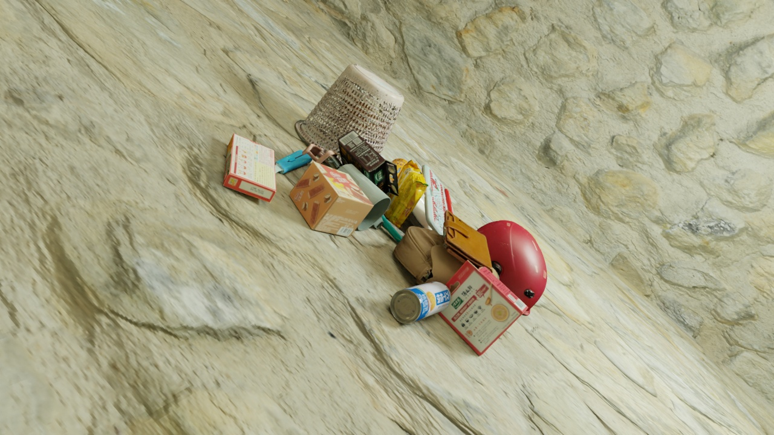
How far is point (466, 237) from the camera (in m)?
1.004
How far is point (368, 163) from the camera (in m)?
1.080
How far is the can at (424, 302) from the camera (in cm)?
90.2
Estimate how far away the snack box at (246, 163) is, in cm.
90.3
